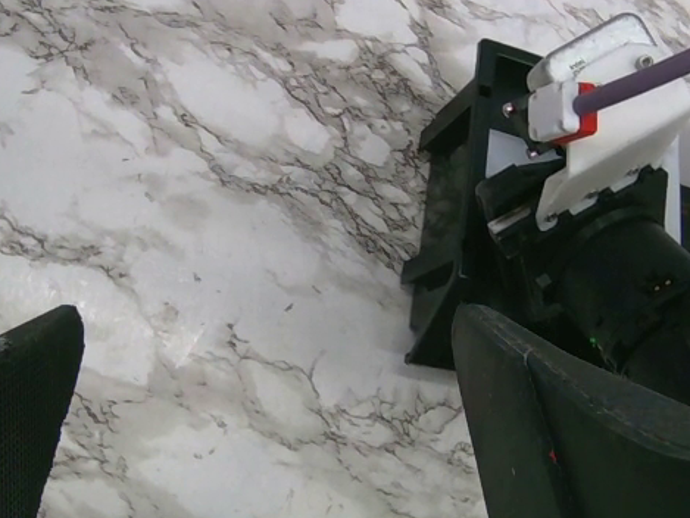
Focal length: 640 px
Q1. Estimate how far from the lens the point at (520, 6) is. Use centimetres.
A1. Approx. 47.5 centimetres.

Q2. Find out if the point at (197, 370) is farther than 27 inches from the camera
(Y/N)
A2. N.

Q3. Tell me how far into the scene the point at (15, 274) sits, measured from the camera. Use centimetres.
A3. Approx. 32.7 centimetres.

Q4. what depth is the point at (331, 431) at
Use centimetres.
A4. Approx. 36.2 centimetres.

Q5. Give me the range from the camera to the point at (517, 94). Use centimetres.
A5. Approx. 36.5 centimetres.

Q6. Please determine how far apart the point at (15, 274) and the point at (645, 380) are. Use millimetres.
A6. Approx. 302 millimetres.

